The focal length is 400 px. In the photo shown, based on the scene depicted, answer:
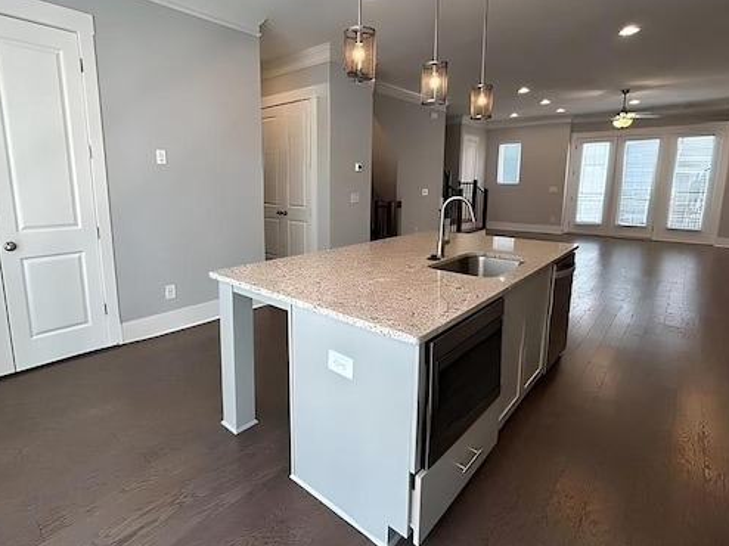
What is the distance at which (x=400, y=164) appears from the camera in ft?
20.7

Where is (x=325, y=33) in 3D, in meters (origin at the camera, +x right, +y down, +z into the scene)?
(-0.38, -2.29, 3.62)

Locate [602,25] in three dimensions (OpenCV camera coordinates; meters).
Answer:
(2.14, -2.25, 3.64)

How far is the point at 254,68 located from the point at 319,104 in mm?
884

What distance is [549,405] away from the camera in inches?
98.1

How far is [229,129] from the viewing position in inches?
133

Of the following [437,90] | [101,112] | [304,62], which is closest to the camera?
[437,90]

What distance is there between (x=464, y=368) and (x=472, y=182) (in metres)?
8.89

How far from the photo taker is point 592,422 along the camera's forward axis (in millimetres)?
2331

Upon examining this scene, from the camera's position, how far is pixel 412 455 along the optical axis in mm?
1350

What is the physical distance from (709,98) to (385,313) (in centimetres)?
855

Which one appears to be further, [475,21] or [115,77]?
[475,21]

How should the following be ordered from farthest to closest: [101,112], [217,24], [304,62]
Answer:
[304,62], [217,24], [101,112]

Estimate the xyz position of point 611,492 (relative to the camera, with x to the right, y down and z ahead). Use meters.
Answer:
(1.02, 0.90, 1.84)

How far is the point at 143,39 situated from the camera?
273 centimetres

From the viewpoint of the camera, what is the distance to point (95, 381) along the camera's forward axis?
2.52m

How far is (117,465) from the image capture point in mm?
1830

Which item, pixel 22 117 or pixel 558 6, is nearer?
pixel 22 117

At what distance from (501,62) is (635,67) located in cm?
170

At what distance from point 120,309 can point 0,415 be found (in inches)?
38.9

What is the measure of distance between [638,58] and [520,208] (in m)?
5.55

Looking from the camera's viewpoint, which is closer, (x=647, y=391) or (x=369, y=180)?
(x=647, y=391)

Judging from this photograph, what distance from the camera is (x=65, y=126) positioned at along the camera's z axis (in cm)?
246
